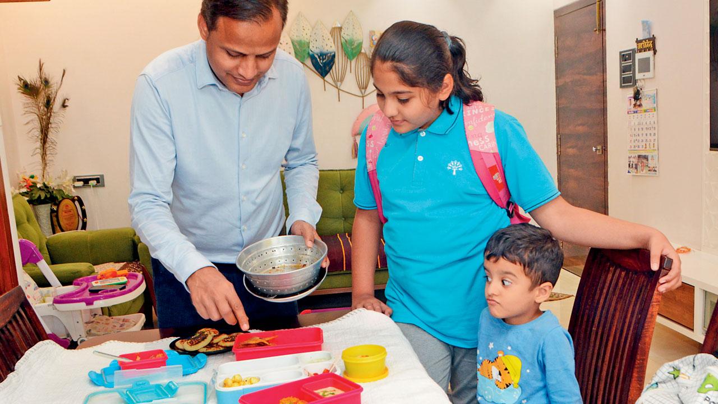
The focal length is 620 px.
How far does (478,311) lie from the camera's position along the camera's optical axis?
5.05ft

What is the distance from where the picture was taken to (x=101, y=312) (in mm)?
3838

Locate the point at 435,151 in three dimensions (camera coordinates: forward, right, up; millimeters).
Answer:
(1480, 183, 122)

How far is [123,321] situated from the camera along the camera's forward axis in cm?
371

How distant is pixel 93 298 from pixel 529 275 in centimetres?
257

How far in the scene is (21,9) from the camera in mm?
4742

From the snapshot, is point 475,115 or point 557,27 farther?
point 557,27

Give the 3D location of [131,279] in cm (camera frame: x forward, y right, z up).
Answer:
(366, -135, -46)

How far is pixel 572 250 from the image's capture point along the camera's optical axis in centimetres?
551

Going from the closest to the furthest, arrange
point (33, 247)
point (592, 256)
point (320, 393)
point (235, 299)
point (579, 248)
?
point (320, 393), point (235, 299), point (592, 256), point (33, 247), point (579, 248)

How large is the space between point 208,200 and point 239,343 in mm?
477

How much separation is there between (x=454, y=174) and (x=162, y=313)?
35.3 inches

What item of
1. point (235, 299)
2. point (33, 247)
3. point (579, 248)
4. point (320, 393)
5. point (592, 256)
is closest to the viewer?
point (320, 393)

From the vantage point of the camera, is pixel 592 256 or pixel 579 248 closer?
pixel 592 256

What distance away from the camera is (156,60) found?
63.3 inches

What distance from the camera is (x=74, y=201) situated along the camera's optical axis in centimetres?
470

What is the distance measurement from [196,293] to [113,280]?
2.44 meters

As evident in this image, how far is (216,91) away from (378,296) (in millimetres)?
3135

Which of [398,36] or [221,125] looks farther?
[221,125]

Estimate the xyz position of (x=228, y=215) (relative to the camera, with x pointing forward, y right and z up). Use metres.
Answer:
(1.68, -0.36, -0.04)

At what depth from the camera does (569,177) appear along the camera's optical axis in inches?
214

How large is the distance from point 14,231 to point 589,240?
187 cm

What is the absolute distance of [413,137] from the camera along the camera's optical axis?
59.7 inches
